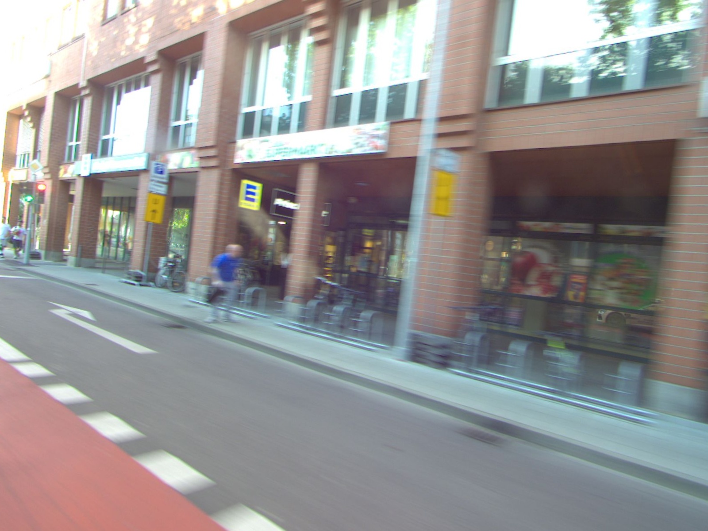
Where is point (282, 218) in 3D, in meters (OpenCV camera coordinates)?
(-2.31, -1.47, 14.29)

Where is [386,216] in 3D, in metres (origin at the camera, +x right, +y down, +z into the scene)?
(1.03, -1.47, 13.58)

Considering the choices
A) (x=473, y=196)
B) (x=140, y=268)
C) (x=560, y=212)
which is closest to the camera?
(x=473, y=196)

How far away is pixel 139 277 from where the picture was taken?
14027 mm

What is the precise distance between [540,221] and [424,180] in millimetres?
4854

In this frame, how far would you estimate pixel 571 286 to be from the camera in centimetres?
1290

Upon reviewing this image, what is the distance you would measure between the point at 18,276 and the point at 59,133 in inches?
384

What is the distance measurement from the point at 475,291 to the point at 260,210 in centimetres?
784

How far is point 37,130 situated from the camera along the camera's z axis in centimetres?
2330

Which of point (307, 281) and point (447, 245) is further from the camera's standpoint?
point (307, 281)

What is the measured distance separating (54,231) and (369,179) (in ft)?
56.4

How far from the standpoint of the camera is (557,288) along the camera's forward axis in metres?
10.6

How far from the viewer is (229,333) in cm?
829

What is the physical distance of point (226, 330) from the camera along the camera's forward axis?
27.9 ft

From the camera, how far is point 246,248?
67.6 feet

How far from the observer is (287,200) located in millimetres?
14392

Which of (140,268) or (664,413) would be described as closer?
(664,413)

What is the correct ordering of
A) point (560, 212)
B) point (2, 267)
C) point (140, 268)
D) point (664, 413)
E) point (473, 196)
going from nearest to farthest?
point (664, 413) → point (473, 196) → point (560, 212) → point (140, 268) → point (2, 267)

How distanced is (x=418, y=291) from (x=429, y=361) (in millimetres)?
1404

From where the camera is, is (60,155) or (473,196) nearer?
(473,196)

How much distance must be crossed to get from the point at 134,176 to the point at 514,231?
13.4 m

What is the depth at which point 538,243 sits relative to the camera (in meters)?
13.3

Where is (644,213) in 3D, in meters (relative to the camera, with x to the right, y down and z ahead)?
(6.39, -1.09, 9.59)
